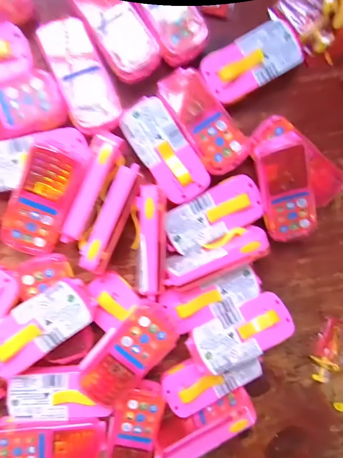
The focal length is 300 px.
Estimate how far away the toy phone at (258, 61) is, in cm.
29.3
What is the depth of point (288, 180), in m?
0.27
